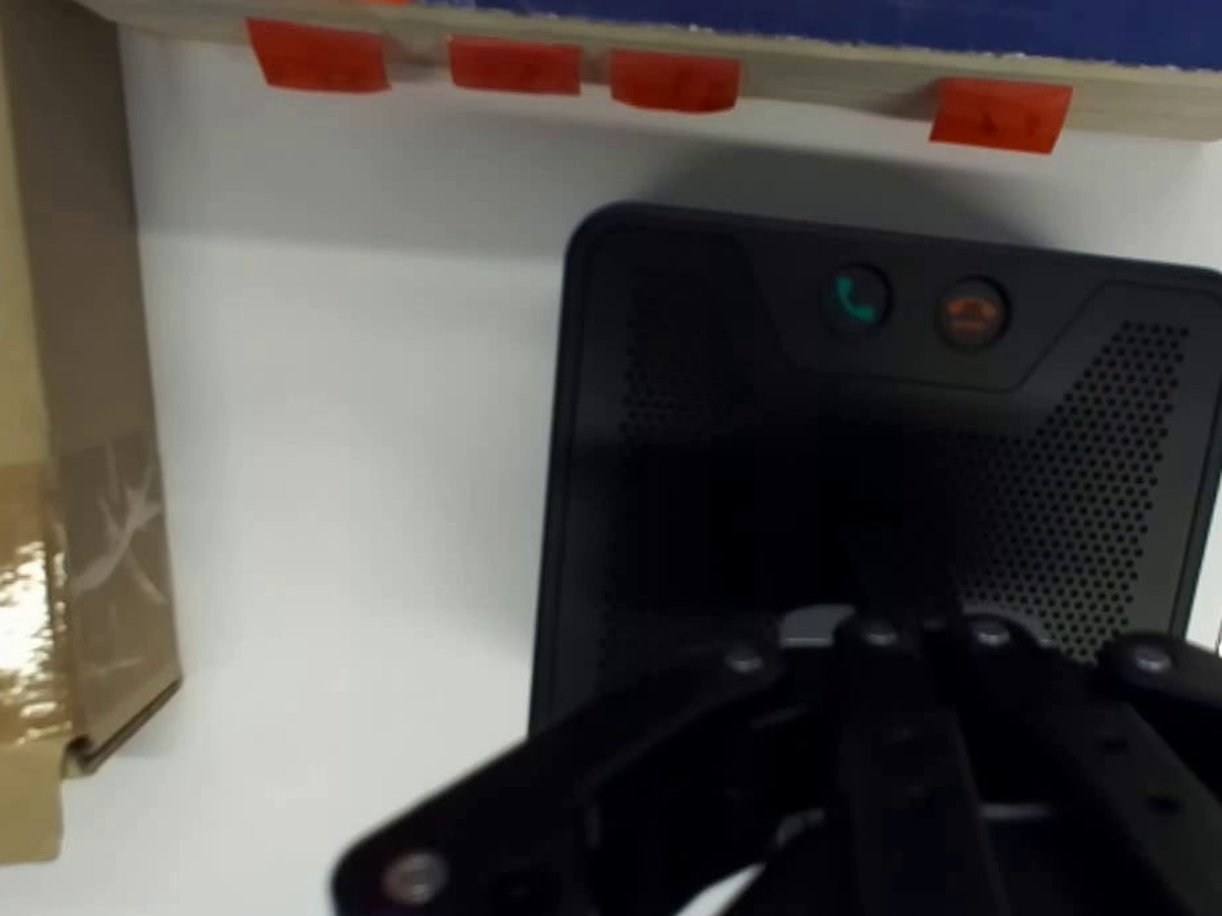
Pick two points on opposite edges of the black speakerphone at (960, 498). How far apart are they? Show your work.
True span ≈ 11.6 cm
Edges: (548, 464), (1211, 519)
Span in the image = √((1211 - 548)² + (519 - 464)²) = 665 px
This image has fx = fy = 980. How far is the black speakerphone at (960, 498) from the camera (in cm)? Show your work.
Distance from the camera = focal length × true span / span in the image = 980 × 11.6 / 665 = 17.1 cm
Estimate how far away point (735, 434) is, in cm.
16.2
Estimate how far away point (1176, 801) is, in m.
0.088
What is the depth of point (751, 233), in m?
0.157
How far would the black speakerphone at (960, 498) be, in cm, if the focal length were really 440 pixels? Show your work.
Distance from the camera = focal length × true span / span in the image = 440 × 11.6 / 665 = 7.7 cm
